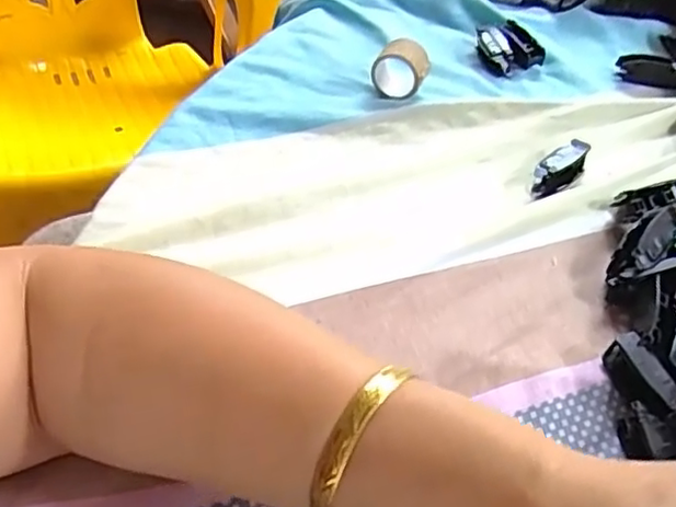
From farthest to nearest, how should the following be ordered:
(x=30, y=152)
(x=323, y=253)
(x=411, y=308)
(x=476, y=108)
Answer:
1. (x=30, y=152)
2. (x=476, y=108)
3. (x=323, y=253)
4. (x=411, y=308)

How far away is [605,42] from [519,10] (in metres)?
0.071

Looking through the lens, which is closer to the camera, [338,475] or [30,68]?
[338,475]

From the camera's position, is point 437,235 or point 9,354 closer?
point 9,354

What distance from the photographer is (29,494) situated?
26.2 centimetres

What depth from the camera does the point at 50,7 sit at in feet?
4.346

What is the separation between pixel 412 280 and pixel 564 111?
19.1 cm

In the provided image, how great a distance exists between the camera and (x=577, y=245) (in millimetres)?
379

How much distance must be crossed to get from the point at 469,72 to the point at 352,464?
37.6 centimetres

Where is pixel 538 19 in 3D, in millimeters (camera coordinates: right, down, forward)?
(158, -185, 549)

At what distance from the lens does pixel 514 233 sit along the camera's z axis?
37.6 centimetres

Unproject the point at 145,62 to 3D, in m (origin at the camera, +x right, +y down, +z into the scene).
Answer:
(-0.364, -0.360, 1.336)

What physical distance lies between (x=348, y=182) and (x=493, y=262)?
97mm

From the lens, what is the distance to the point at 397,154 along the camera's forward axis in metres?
0.425

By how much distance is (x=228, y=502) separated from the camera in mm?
266

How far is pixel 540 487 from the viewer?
17.2 cm

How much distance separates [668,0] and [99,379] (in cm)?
54.9

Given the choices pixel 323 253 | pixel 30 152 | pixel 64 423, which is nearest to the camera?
pixel 64 423

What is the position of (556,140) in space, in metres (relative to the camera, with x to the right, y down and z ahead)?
(0.140, -0.073, 0.447)

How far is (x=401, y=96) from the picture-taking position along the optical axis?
0.466m

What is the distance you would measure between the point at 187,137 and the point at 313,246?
0.121 metres

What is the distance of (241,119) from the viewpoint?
0.441m

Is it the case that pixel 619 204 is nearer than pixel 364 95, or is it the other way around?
pixel 619 204
